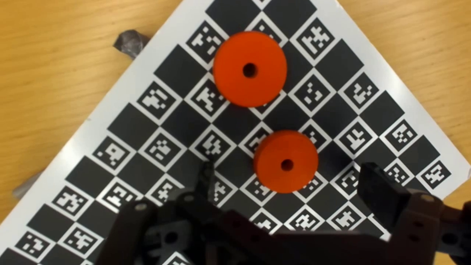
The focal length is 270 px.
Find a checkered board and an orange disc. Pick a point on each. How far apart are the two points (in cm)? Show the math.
Checkered board: at (164, 123), depth ~ 14.7 cm
Orange disc: at (249, 68), depth ~ 13.8 cm
Gap across the image ~ 5.4 cm
Depth gap = 14.7 - 13.8 = 0.9 cm
Total distance = sqrt(gap across the image**2 + depth gap**2) = sqrt(5.4**2 + 0.9**2) = 5.5 cm
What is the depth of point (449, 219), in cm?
11.0
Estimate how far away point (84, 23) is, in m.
0.149
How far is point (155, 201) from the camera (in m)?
0.162
